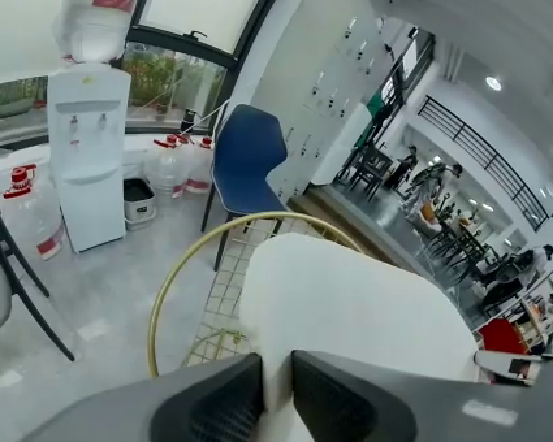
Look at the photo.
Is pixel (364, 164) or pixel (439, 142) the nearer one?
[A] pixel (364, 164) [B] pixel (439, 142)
A

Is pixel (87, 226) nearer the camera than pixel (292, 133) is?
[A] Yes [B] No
A

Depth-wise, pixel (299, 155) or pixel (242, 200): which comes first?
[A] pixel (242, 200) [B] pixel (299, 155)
A

